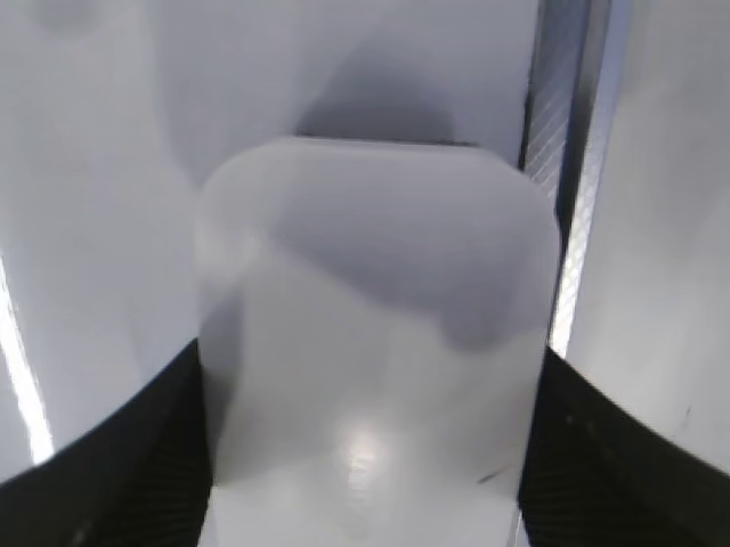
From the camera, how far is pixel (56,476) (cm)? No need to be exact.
7
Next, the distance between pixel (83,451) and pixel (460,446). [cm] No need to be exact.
6
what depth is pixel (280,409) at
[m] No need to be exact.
0.11
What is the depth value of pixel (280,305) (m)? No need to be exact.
0.10
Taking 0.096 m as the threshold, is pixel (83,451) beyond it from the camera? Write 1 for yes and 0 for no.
0
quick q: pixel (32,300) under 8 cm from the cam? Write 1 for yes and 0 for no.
0
